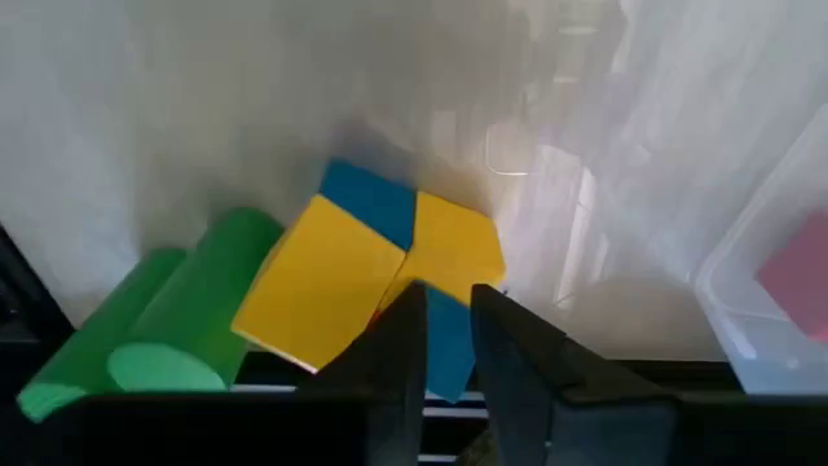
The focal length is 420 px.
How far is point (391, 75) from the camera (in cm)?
12.5
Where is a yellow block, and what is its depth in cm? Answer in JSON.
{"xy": [315, 297], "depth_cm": 11.0}
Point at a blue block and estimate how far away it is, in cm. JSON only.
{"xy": [371, 198], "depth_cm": 13.1}
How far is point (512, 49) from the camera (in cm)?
11.9
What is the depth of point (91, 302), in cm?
19.1
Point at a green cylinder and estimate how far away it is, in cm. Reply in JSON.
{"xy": [73, 376], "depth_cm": 12.2}
